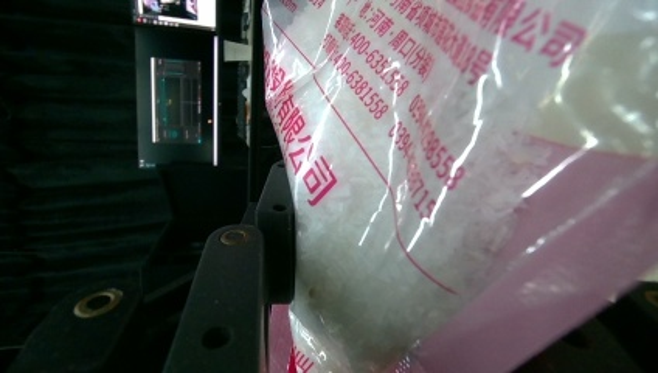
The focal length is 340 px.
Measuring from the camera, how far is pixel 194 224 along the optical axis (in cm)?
185.5

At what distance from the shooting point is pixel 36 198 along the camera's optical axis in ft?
7.157

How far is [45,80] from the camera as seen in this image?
205.2 centimetres

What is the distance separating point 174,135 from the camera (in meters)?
1.734

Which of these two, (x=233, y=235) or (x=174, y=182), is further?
(x=174, y=182)

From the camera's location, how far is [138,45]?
1630 mm

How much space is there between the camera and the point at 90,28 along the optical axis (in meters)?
2.036

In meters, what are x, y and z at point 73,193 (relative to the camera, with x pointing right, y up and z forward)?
(-1.691, -0.043, 2.211)

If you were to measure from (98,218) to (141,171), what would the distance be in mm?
440

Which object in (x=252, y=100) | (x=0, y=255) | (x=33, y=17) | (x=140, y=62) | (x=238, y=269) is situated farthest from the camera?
(x=0, y=255)

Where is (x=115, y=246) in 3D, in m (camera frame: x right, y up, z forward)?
(-1.482, -0.412, 2.322)

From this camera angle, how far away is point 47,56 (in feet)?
6.660

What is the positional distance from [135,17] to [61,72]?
2.868 ft

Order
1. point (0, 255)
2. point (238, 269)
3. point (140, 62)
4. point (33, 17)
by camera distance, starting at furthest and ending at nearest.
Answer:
point (0, 255)
point (33, 17)
point (140, 62)
point (238, 269)

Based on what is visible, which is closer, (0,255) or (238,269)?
(238,269)

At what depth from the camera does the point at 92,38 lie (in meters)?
2.047

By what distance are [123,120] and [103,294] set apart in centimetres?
251.2

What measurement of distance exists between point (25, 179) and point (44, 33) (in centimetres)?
91.6

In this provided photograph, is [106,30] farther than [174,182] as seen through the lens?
Yes

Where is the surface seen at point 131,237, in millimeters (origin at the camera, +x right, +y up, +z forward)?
(-1377, -348, 2329)

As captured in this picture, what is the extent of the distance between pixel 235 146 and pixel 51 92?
1324mm

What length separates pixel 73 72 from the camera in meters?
2.068

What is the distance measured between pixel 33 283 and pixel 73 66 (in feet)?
4.846
